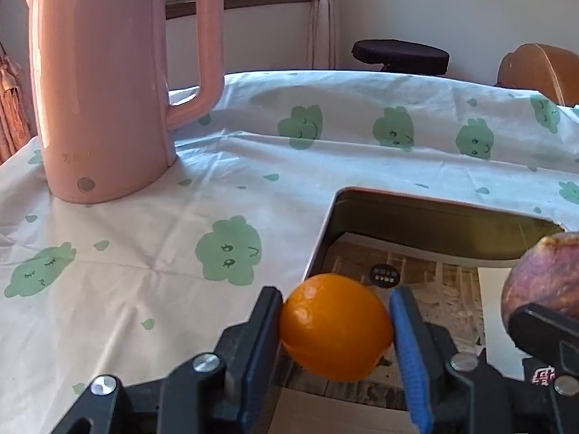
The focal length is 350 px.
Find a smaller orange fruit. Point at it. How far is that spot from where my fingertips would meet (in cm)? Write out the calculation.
Where the fingertips would meet: at (334, 299), depth ≈ 13.1 cm
Smaller orange fruit: at (337, 329), depth ≈ 10.2 cm
Forward = object depth - fingertip depth = 10.2 - 13.1 = -2.9 cm
Right of the fingertips ≈ 0.1 cm
Down from the fingertips ≈ 0.2 cm
Distance = √(forward² + right² + down²) = √((-2.9)² + 0.1² + 0.2²) = 2.9 cm
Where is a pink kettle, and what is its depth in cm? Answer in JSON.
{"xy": [108, 116], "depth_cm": 23.5}
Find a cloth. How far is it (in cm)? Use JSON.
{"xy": [47, 308], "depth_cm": 16.1}
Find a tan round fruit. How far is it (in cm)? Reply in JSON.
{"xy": [569, 272], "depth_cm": 9.2}
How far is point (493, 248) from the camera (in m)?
0.21
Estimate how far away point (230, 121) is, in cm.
34.9
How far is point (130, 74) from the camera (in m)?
0.24
